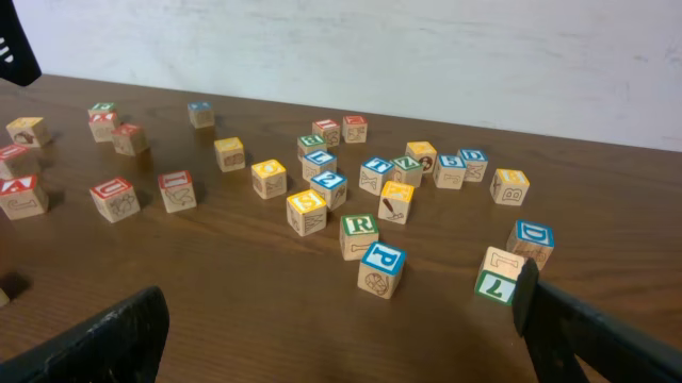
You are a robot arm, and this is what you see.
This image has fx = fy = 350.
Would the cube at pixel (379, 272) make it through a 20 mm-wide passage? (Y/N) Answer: N.
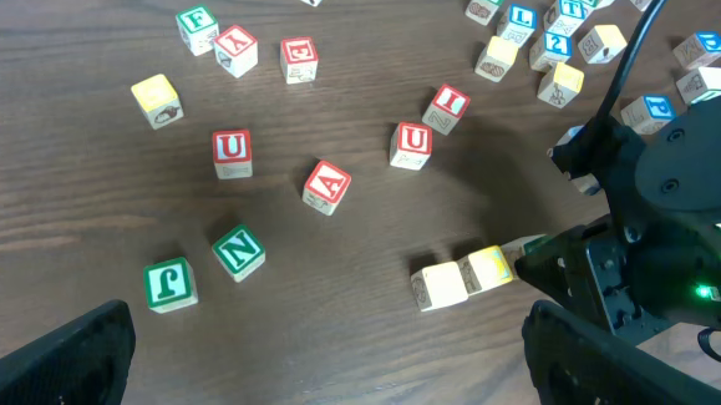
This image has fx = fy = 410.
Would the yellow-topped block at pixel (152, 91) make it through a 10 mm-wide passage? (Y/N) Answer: N.
